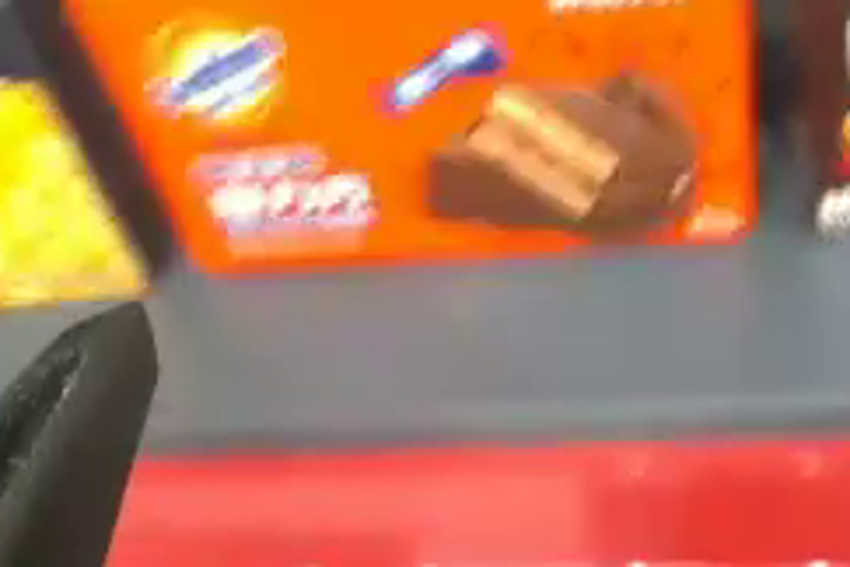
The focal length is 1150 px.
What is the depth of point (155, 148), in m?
0.360
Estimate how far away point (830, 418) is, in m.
0.302
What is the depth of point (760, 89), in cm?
39.2
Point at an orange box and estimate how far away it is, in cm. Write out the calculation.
Position in the image: (425, 71)
Endpoints: (112, 94), (751, 48)
Size in pixels = √((751 − 112)² + (94 − 48)²) = 641 px
True size ≈ 18.7 cm
Distance = focal length × true size / size in pixels = 1150 × 18.7 / 641 = 33.5 cm
